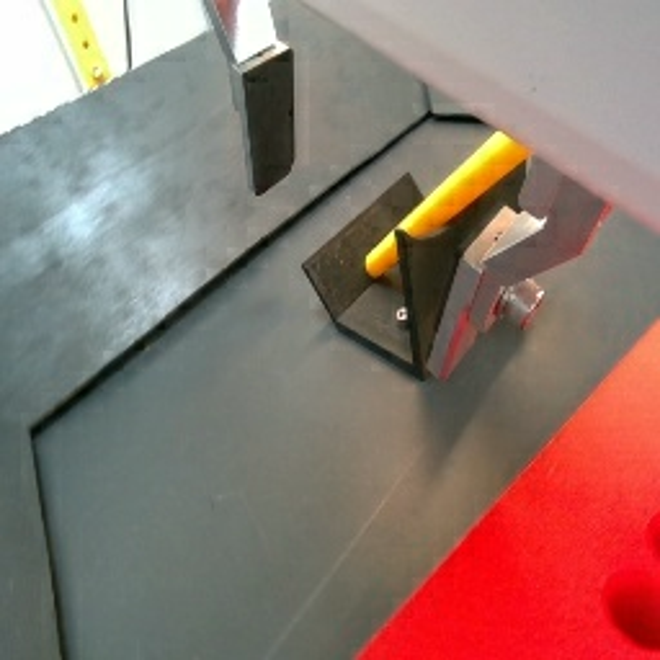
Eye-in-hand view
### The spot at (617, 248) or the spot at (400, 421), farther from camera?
The spot at (617, 248).

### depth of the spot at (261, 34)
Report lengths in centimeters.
14.1 centimeters.

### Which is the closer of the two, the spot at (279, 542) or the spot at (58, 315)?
The spot at (279, 542).

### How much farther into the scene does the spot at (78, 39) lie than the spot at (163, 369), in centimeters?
10.7 centimeters.

